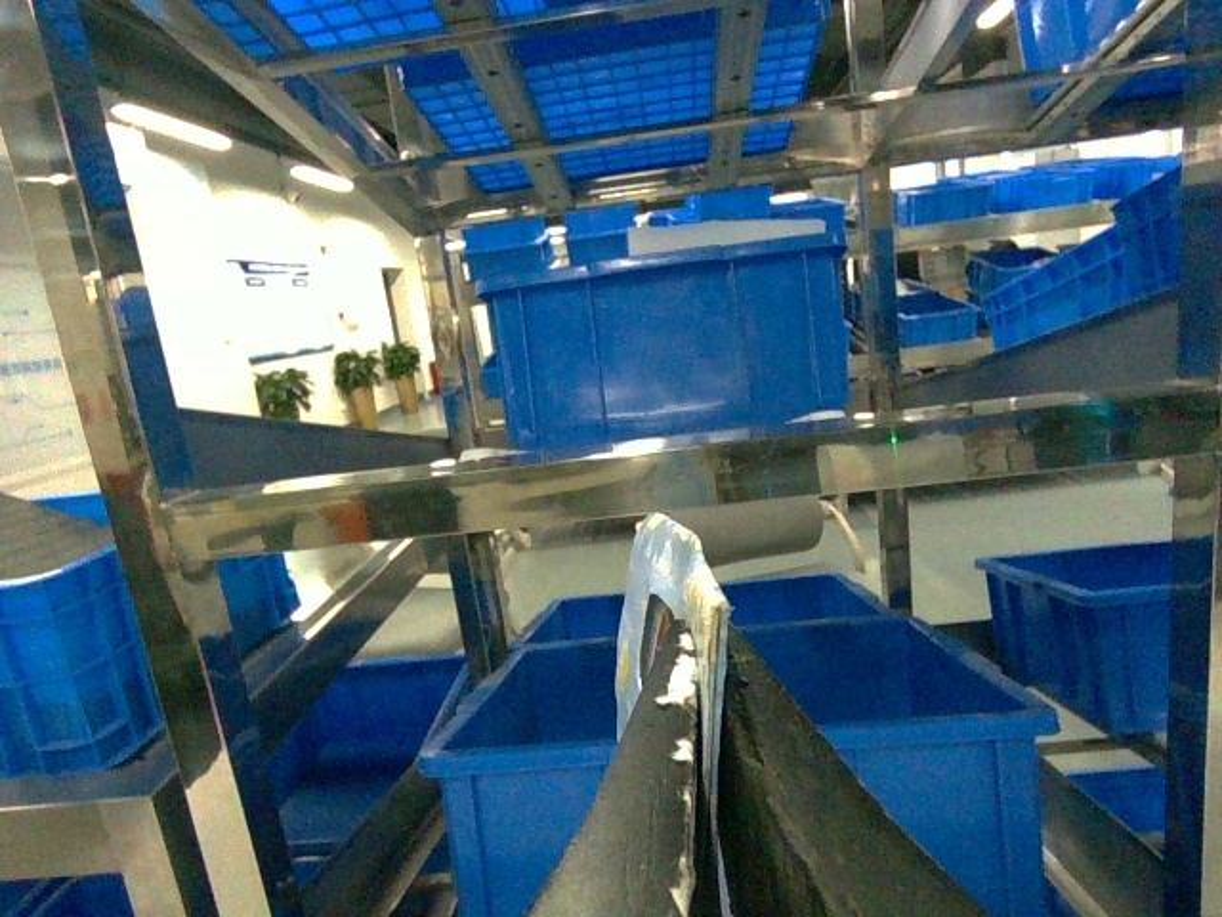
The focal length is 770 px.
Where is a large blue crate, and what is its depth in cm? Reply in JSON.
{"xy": [718, 335], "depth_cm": 71.9}
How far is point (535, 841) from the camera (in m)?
0.580
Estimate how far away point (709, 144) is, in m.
0.933
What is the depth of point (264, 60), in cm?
64.8
